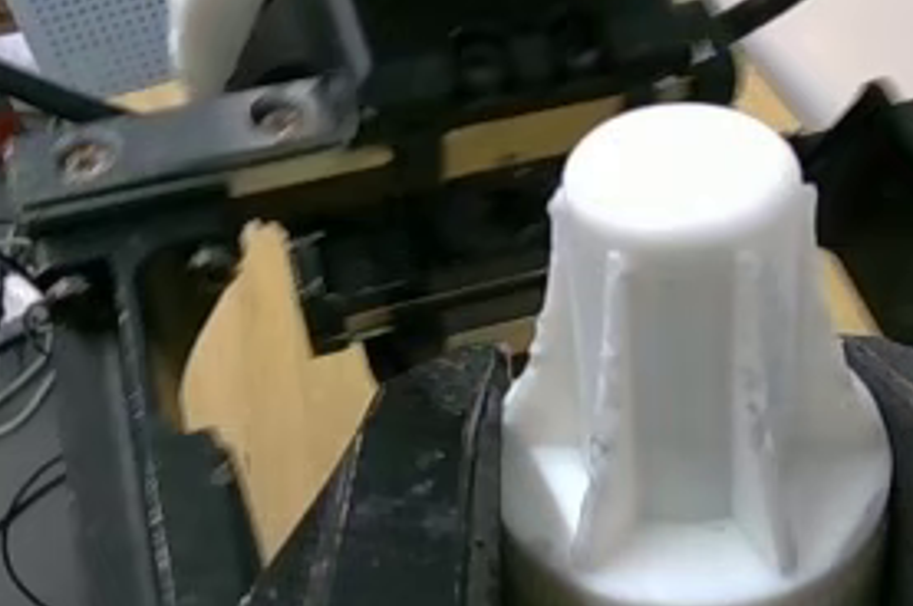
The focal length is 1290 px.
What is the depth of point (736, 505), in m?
0.079
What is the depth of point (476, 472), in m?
0.079
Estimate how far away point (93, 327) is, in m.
0.129
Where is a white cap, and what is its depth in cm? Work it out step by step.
Location: (693, 449)
Endpoints: (505, 446), (884, 446)
Apparent size = 884 − 505 = 379 px
Actual size ≈ 2.4 cm
Distance = focal length × actual size / apparent size = 1290 × 2.4 / 379 = 8.2 cm
